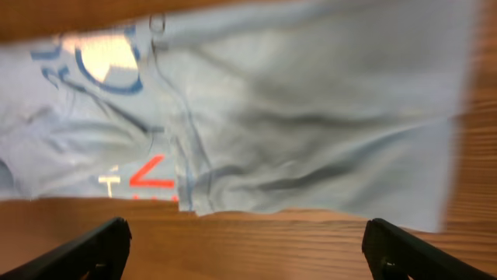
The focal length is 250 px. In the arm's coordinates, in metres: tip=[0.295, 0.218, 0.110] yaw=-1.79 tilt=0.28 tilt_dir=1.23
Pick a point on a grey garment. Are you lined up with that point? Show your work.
Grey garment: at (313, 125)
Spot straight below the gripper: (289, 127)
Offset right in the picture ~ 0.018 m
Offset up in the picture ~ 0.003 m
Picture right, in the arm's axes = (cos(yaw), sin(yaw)) = (cos(-1.79), sin(-1.79)) = (-0.217, -0.976)
Picture up, in the arm's axes = (-sin(yaw), cos(yaw)) = (0.976, -0.217)
Move = offset right * picture right + offset up * picture up = 0.018 * (-0.217, -0.976) + 0.003 * (0.976, -0.217) = (-0.001, -0.018) m
New position = tip + move = (0.295, 0.218) + (-0.001, -0.018) = (0.294, 0.200) m
Distance to move = sqrt((-0.001)**2 + (-0.018)**2) = 0.018 m
Lined up (within 0.02 m)? 0.018 < 0.02, so yes
